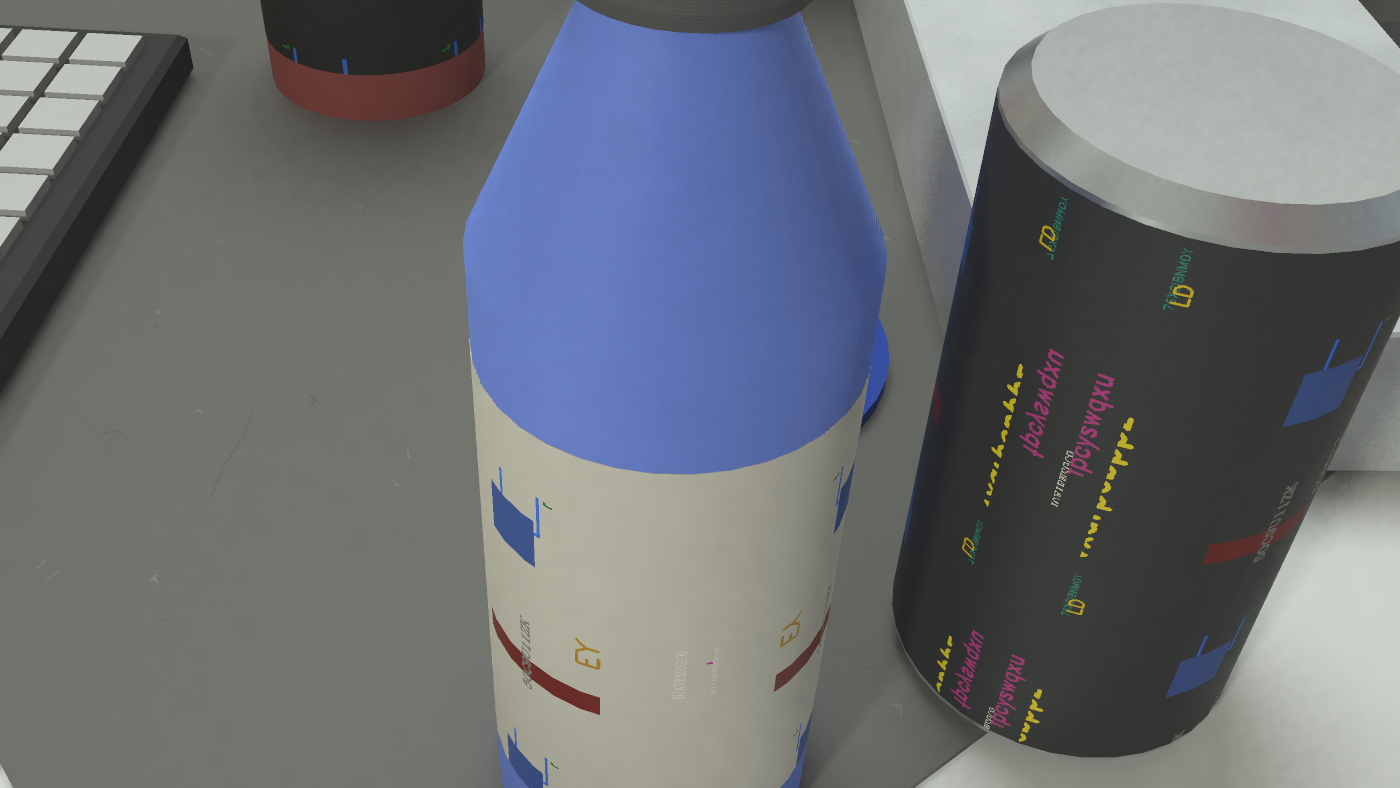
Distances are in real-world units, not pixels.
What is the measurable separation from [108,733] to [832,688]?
134mm

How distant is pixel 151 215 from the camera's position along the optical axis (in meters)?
0.380

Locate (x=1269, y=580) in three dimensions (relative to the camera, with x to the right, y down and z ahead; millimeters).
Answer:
(97, 32, 242)

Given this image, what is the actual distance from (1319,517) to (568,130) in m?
0.226

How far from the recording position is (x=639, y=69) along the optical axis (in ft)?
0.514

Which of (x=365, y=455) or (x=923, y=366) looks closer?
(x=365, y=455)

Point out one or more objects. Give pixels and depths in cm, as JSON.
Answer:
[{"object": "can", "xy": [1145, 366], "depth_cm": 20.1}]

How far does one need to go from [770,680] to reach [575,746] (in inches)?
1.27

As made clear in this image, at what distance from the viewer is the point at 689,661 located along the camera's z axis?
0.201m

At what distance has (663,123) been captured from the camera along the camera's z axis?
158 millimetres

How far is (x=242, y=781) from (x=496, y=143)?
0.218 m

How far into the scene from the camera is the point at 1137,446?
0.210 metres

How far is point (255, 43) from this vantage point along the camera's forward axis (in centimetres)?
45.4

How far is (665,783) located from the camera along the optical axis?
22.0 cm

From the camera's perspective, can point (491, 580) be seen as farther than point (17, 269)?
No

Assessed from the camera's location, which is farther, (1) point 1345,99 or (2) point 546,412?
(1) point 1345,99

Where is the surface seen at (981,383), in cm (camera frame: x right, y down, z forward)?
(4.5, -0.2, 22.6)

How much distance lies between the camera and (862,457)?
0.323 meters
